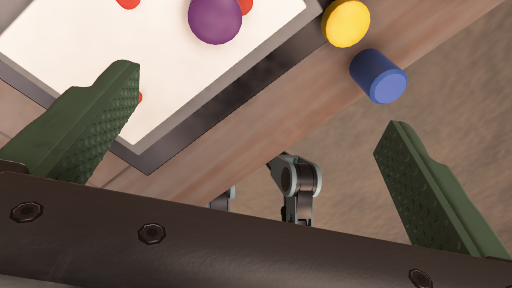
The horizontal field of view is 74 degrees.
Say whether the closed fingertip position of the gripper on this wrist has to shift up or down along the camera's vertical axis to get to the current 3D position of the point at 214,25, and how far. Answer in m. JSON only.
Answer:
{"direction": "up", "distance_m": 0.072}

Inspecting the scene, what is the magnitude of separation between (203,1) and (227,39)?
32mm

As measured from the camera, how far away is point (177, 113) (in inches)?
12.40

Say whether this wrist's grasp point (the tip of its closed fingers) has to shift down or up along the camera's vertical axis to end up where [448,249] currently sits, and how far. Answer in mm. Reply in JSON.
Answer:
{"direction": "down", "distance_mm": 46}

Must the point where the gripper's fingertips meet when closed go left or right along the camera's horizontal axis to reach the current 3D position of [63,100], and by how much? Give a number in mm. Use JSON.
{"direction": "left", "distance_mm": 64}

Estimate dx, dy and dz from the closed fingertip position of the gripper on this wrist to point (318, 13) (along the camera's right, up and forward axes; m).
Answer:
(0.048, 0.094, 0.131)

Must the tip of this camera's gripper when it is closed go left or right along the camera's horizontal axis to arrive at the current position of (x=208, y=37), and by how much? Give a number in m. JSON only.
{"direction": "left", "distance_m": 0.039}

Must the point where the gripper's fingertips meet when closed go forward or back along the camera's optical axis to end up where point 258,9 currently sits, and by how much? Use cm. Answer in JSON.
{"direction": "forward", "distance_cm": 11.3}

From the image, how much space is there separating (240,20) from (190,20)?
0.036 m

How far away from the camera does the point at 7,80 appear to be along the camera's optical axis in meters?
0.275

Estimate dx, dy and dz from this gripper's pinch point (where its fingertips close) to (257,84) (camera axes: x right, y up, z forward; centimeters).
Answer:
(-0.3, 4.2, 17.0)

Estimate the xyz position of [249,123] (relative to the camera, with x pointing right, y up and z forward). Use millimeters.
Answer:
(-7, 21, 354)

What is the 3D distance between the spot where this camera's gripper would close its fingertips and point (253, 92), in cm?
17.8

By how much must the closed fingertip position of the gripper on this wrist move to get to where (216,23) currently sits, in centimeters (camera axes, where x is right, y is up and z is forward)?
(-3.3, 7.3, 9.4)

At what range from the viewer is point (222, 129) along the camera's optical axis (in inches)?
13.85

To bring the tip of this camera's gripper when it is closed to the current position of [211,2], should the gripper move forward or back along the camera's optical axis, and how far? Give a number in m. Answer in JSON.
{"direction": "forward", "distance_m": 0.085}

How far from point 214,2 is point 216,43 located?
0.031 m

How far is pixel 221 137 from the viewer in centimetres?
35.8

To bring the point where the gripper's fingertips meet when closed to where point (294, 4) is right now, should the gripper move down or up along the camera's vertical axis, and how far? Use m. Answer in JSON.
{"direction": "up", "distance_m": 0.096}

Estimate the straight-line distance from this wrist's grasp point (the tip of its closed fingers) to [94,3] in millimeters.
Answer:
171
